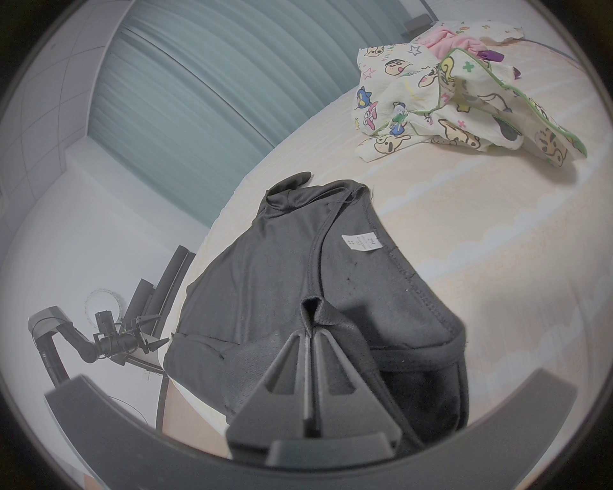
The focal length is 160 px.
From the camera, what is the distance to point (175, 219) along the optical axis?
1.939 meters

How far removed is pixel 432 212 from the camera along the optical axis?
0.117 metres

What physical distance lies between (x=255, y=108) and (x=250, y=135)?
0.256m

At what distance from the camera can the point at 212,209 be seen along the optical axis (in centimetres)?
207.9

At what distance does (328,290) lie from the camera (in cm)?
14.6

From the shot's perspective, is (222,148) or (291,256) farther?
(222,148)

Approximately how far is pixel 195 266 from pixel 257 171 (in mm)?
654

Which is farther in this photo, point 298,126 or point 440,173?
point 298,126

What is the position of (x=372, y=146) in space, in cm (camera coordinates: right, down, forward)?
(9.2, -13.6, 19.9)

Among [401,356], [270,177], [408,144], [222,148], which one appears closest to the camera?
[401,356]

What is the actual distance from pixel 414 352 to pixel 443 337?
0.061ft

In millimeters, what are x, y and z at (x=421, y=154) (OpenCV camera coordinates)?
(135, -107, 154)

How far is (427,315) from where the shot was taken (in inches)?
3.28

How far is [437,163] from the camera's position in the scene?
133 millimetres

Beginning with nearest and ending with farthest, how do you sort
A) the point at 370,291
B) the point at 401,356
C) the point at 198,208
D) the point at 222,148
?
the point at 401,356
the point at 370,291
the point at 222,148
the point at 198,208

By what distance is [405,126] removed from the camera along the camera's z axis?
0.161m

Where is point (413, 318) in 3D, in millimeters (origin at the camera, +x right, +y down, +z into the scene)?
(68, 46, 88)

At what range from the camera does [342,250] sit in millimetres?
161

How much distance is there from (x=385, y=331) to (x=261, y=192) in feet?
1.717

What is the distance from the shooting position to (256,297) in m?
0.210

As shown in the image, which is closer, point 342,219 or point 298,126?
point 342,219

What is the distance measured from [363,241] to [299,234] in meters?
0.101

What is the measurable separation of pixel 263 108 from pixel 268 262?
154.0 centimetres
